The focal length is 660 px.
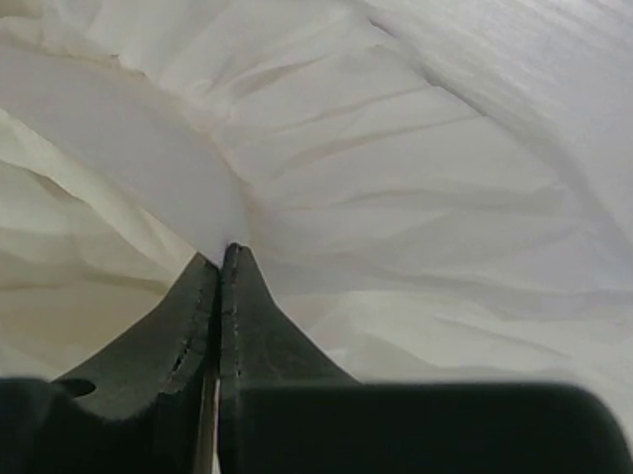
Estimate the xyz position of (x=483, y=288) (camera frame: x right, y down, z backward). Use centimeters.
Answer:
(4.5, 1.4, -18.5)

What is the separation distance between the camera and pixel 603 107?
0.611ft

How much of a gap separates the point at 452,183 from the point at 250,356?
0.336 feet

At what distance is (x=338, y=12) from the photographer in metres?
0.156

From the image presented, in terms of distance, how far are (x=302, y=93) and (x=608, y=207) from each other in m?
0.102

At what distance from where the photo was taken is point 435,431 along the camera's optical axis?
0.034m

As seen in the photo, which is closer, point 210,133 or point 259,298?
point 259,298

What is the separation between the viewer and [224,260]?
136 mm

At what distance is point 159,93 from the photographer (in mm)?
153

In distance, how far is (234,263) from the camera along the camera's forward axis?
0.131m

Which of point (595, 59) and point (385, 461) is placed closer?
point (385, 461)

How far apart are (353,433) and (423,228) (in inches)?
5.71

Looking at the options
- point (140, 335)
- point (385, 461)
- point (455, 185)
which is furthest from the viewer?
point (455, 185)

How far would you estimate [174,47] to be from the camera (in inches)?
5.83

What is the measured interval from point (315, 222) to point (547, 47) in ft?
0.257

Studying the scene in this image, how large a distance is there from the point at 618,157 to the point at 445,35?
61 millimetres

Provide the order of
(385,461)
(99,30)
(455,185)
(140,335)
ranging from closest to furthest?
(385,461) → (140,335) → (99,30) → (455,185)

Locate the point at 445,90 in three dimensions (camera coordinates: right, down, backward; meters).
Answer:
(0.036, -0.041, -0.186)

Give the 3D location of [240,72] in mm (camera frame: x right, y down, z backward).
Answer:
(-18, -39, -152)

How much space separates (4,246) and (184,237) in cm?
4.7

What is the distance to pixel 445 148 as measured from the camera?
17.2 cm

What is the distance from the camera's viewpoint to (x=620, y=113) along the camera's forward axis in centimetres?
18.7
